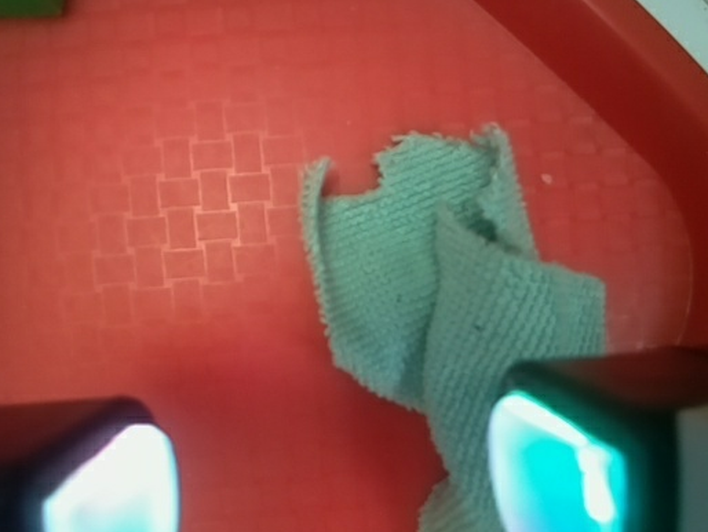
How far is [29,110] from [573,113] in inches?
5.26

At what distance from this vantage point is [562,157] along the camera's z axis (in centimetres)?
11.4

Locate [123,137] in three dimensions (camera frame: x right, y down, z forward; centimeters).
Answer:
(-5.5, -3.1, 10.4)

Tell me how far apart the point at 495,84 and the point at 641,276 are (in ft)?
0.202

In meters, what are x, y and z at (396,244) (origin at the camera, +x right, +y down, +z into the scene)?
(0.010, -0.005, 0.105)

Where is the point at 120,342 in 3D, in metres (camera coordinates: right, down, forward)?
(-0.055, 0.018, 0.104)

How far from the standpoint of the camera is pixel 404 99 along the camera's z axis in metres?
0.111

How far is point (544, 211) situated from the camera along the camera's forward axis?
0.114m

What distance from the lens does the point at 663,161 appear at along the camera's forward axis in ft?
0.363

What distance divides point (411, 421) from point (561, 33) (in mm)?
98

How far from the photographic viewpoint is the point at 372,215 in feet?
0.347

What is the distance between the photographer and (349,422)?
0.360 ft

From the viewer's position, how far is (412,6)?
0.111 m

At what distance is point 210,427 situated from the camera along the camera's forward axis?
0.349 ft

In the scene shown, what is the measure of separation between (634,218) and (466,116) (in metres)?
0.051

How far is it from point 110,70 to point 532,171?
106 millimetres

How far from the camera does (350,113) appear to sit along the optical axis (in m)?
0.110

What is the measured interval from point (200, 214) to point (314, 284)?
3.2 centimetres
